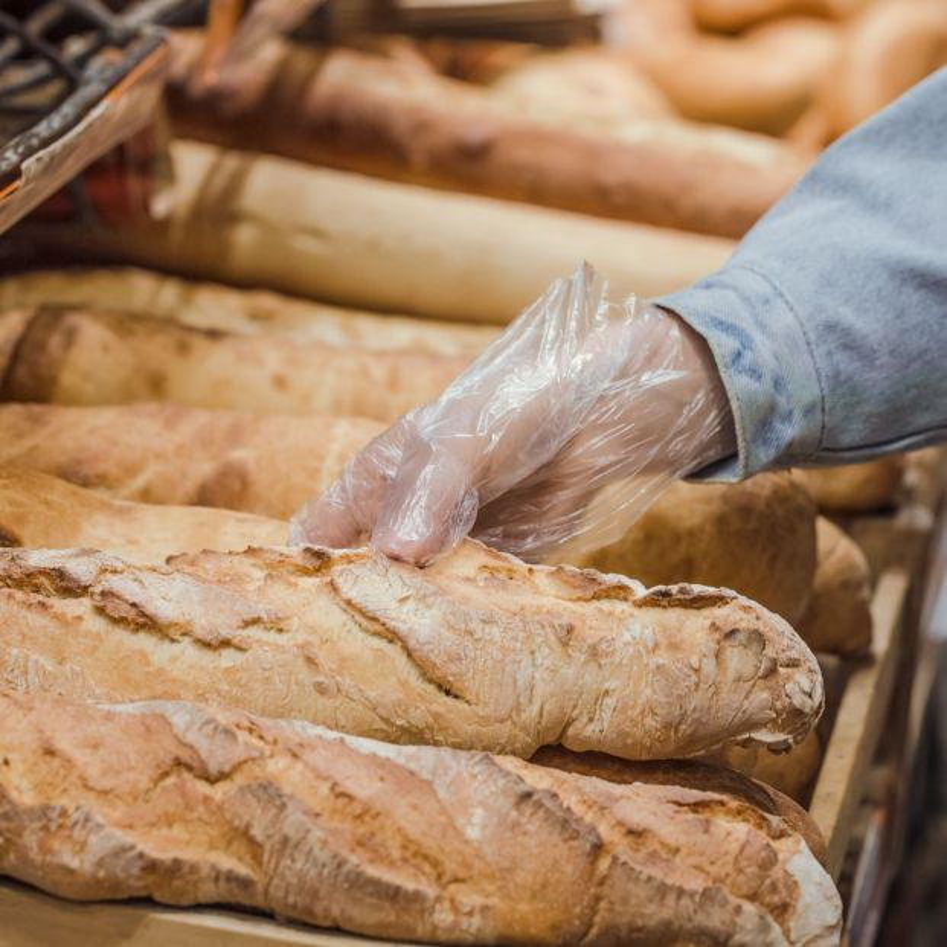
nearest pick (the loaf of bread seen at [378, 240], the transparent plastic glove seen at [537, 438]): the transparent plastic glove
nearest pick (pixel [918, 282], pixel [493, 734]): pixel [493, 734]
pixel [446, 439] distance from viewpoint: 0.75 metres
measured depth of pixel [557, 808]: 0.65 metres
